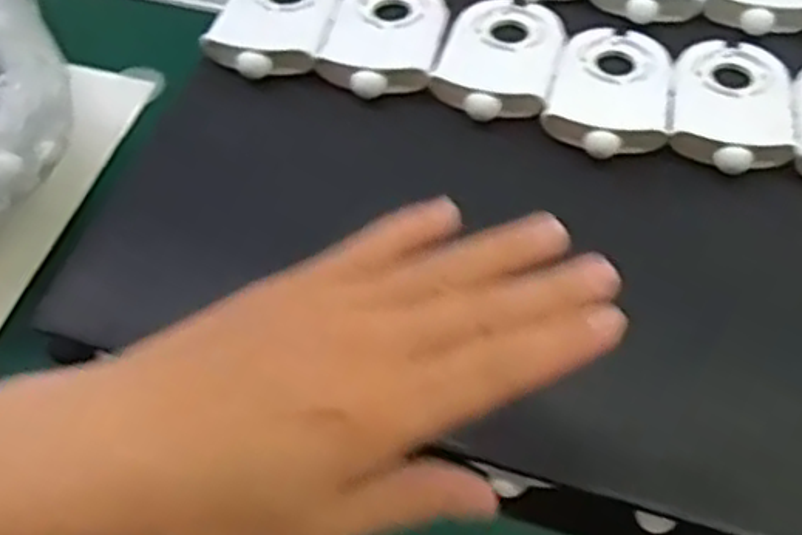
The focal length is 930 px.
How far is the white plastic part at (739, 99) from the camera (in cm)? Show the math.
Edges: (726, 41), (727, 174)
True size ≈ 6.5 cm
Apparent size = √((727 - 726)² + (174 - 41)²) = 133 px
Distance = focal length · true size / apparent size = 930 · 6.5 / 133 = 45.5 cm
